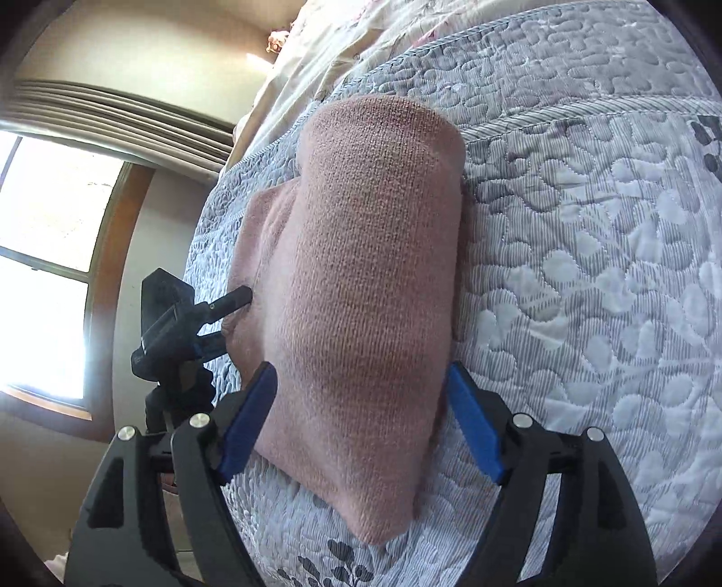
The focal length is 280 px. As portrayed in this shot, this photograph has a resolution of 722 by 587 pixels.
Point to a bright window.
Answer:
[41, 253]

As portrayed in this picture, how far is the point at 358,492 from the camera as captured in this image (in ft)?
0.390

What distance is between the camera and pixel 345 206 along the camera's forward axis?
0.436 ft

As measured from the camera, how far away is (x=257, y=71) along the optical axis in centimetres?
122.8

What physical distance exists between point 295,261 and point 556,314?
0.465ft

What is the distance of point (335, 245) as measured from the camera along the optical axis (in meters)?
0.132

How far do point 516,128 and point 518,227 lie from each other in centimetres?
8.3

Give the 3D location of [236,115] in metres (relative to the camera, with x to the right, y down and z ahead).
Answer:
(-0.657, -0.948, 1.113)

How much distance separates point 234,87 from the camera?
1.137 metres

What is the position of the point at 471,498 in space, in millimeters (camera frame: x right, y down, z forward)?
(63, 116, 118)

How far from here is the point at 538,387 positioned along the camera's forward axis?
0.381 ft

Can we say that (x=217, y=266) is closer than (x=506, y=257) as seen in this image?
No

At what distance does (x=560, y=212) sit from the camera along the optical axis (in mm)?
125

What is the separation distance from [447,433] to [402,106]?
195mm

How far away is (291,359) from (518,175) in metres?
0.179

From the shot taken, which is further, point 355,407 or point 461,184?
point 461,184

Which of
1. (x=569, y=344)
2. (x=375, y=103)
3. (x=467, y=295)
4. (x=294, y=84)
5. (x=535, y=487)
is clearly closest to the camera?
(x=535, y=487)

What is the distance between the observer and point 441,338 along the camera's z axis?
0.138 metres
